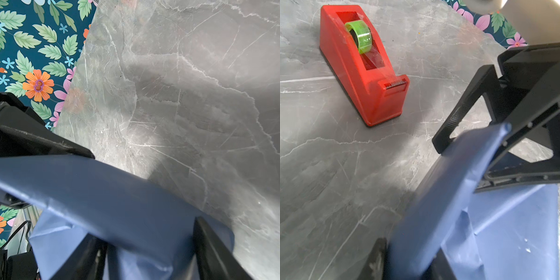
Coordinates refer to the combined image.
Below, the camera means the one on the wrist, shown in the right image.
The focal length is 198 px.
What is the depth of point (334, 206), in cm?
21.1
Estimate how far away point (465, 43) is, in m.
0.49
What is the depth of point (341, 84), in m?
0.29
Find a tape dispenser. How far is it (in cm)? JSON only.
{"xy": [350, 79], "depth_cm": 26.4}
